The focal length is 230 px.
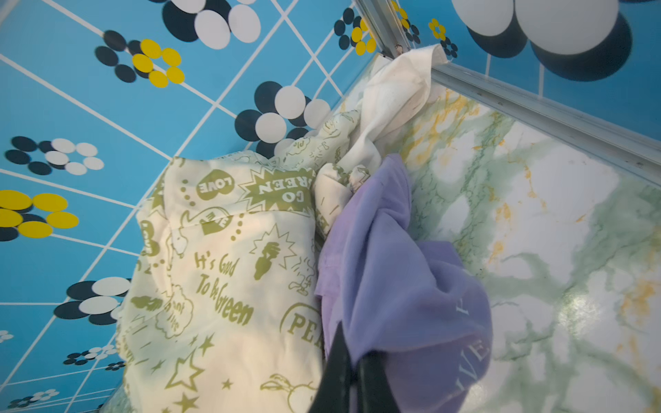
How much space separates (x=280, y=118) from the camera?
0.425 metres

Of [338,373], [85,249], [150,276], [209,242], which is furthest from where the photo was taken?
[85,249]

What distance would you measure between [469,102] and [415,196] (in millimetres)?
118

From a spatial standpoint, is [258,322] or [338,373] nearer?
[338,373]

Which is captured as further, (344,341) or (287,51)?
(287,51)

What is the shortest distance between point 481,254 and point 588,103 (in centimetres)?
17.4

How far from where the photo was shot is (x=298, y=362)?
15.6cm

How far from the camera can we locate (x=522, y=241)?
0.646 ft

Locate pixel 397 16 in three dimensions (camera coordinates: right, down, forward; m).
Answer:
(0.078, -0.277, 0.371)

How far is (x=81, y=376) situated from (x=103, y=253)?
39.8cm

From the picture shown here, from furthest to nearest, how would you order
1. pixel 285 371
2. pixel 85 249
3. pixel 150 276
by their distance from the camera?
1. pixel 85 249
2. pixel 150 276
3. pixel 285 371

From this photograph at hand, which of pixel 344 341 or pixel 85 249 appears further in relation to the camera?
pixel 85 249

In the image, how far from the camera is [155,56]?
0.304 metres

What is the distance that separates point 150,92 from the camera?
32.3 cm

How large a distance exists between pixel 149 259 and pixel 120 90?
23.0 cm

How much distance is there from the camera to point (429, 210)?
0.254 metres

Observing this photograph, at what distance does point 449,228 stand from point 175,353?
0.264m

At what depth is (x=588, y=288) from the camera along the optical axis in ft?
0.544

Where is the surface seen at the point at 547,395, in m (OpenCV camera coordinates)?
(0.139, 0.129, 0.161)

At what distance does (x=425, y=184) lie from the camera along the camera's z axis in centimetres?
26.6

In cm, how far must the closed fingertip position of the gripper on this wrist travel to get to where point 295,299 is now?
9.2

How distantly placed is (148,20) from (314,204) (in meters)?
0.301

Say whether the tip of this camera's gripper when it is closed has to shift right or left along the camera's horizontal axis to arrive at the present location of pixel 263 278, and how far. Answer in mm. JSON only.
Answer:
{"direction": "left", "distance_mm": 65}

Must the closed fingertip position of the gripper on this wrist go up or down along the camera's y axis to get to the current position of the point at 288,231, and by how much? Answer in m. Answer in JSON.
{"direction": "up", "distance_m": 0.025}

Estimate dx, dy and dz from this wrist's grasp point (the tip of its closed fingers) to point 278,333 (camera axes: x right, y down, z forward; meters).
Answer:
(-0.048, 0.038, 0.069)

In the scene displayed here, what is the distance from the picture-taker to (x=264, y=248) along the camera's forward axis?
192 millimetres

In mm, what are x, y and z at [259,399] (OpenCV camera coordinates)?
(-60, 124, 153)
